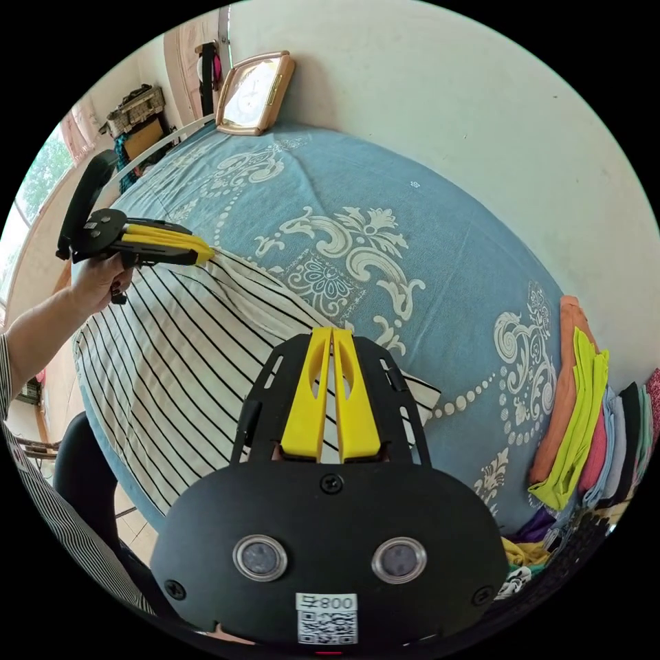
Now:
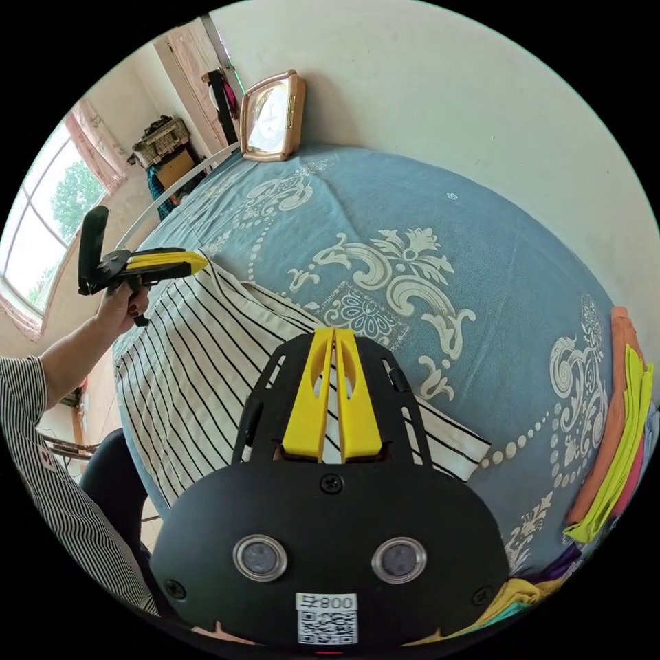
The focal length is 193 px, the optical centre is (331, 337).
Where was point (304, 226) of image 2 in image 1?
[272, 198]
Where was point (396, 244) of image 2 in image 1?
[358, 220]
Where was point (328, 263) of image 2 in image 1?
[293, 232]
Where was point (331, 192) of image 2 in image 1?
[301, 168]
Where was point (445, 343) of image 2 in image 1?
[397, 306]
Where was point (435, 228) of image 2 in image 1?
[395, 210]
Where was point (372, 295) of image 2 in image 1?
[333, 262]
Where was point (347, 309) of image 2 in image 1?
[309, 273]
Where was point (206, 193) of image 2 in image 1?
[174, 163]
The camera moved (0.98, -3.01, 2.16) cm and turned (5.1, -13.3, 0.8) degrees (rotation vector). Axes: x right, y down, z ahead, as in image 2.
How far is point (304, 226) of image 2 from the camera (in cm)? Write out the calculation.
Same point in image 1: (272, 198)
Lens distortion: too large to triangulate
Depth ≈ 32.9 cm
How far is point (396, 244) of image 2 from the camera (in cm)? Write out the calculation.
Same point in image 1: (358, 220)
Lens distortion: too large to triangulate
Depth ≈ 27.2 cm
